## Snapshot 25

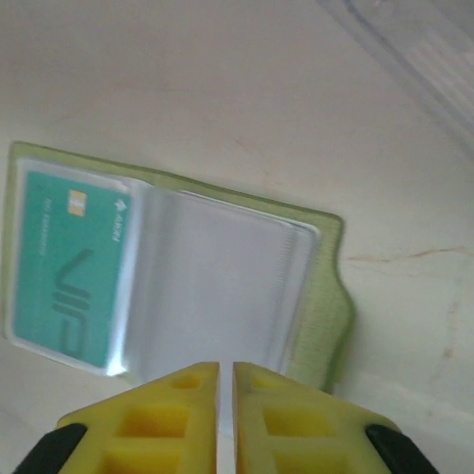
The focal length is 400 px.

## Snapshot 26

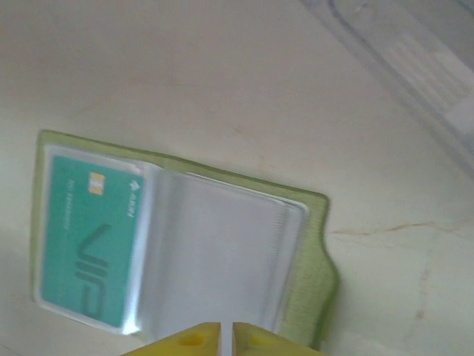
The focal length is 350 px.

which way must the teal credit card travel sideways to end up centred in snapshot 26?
right
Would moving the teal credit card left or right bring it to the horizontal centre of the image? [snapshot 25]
right
